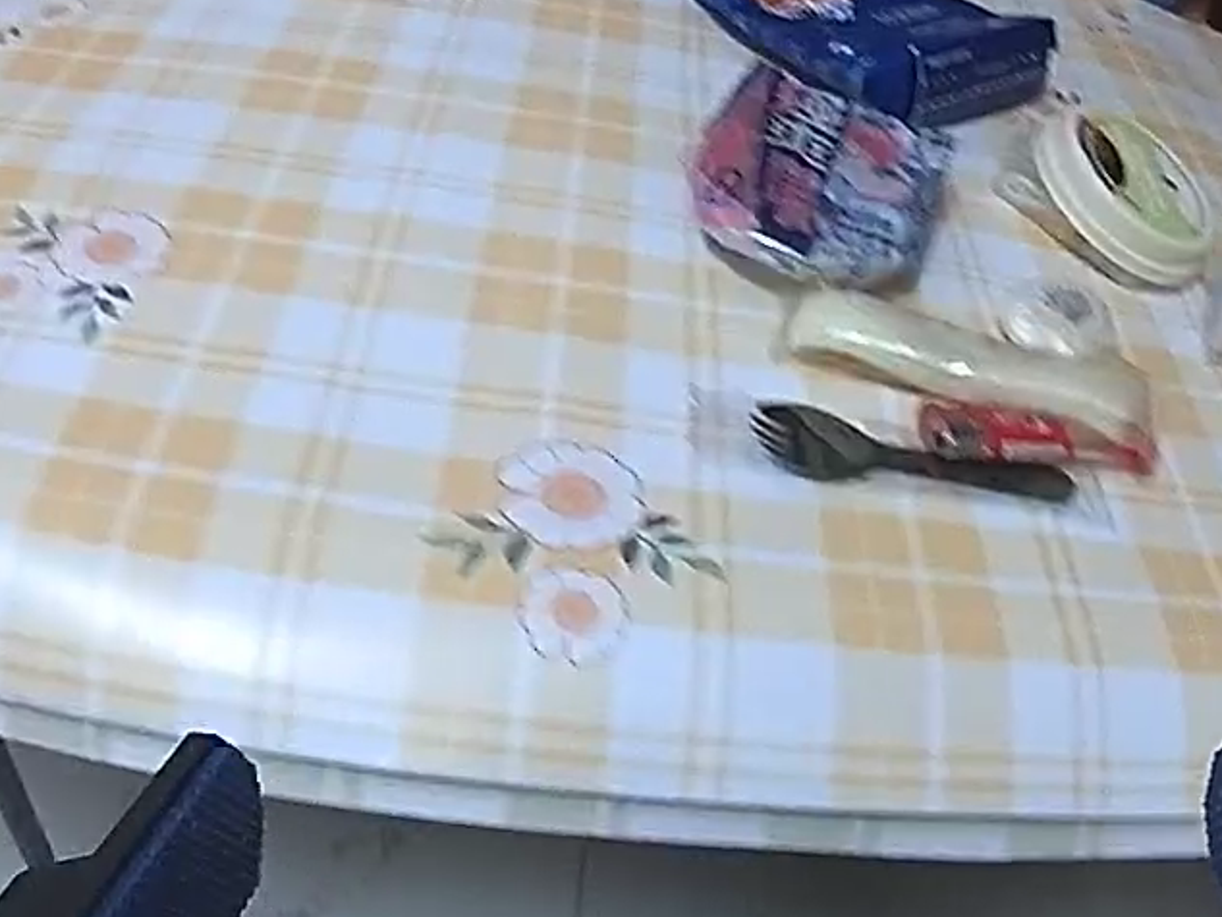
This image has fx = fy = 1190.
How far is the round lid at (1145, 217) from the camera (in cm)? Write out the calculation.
True size ≈ 9.0 cm
Endpoints: (1058, 108), (1194, 278)
Size in the image = √((1194 − 1058)² + (278 − 108)²) = 218 px
Distance from the camera = focal length × true size ÷ size in the image = 1190 × 9.0 ÷ 218 = 49.1 cm
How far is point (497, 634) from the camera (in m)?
0.280
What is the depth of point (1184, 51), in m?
0.712
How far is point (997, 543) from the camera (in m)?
0.341
